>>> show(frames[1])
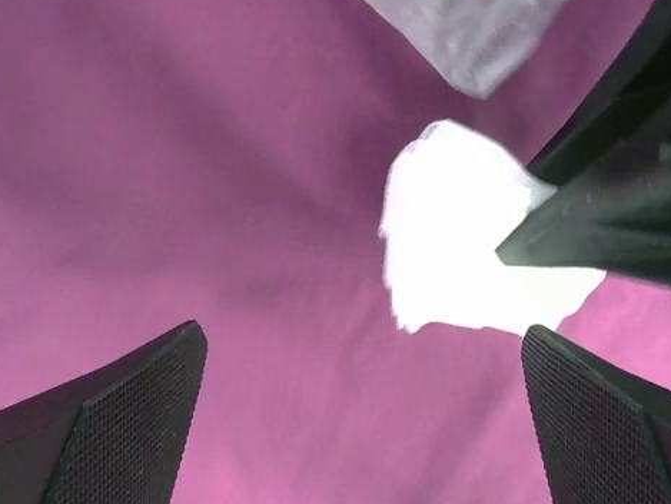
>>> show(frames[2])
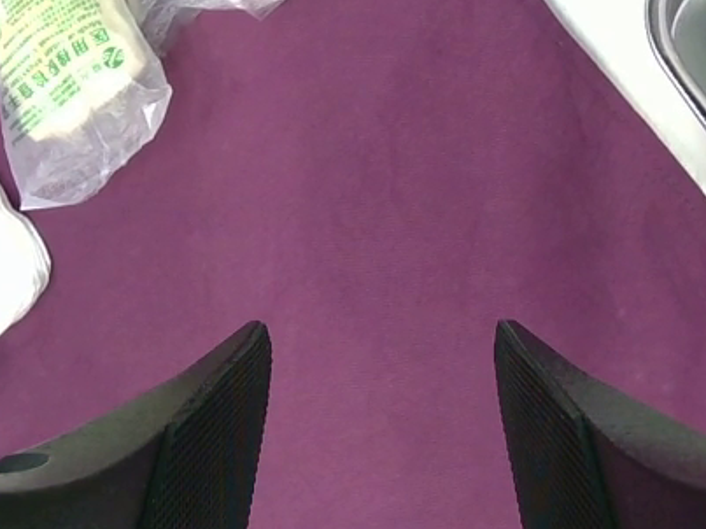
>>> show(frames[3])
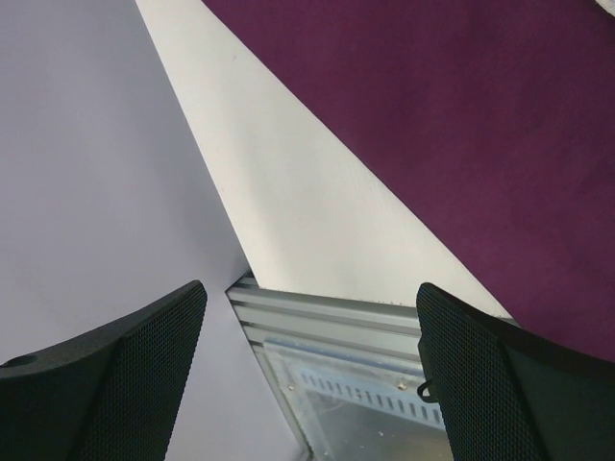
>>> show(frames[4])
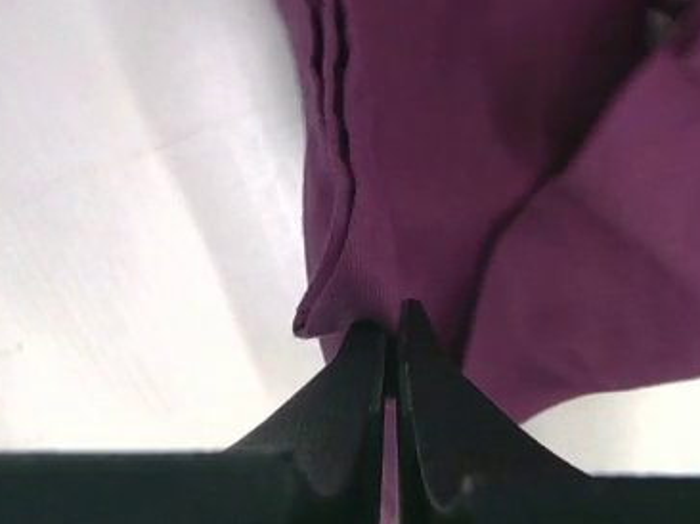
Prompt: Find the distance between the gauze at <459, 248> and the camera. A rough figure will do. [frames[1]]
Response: Around 17 cm

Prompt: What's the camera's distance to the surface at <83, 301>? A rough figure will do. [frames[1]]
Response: Around 20 cm

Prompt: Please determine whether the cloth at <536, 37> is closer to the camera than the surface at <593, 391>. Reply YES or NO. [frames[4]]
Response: YES

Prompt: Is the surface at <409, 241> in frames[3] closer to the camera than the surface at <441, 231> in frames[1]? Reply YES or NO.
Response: NO

